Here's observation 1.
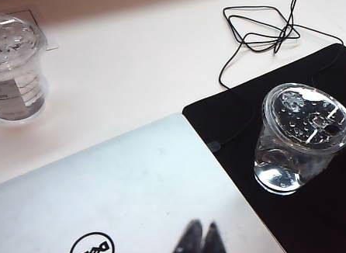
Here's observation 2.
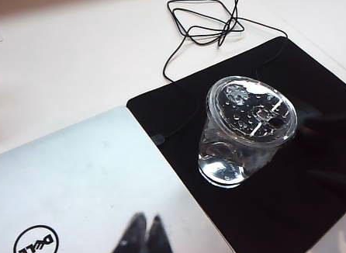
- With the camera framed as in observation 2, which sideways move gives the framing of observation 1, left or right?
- Left.
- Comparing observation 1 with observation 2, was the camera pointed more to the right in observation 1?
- No.
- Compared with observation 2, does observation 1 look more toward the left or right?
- Left.
